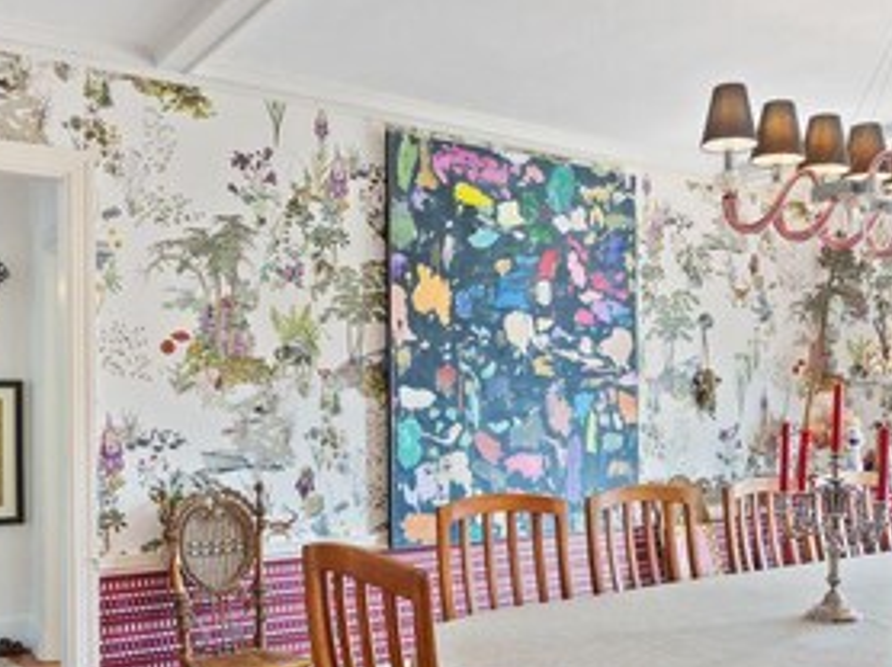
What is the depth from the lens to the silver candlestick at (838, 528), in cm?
235.5
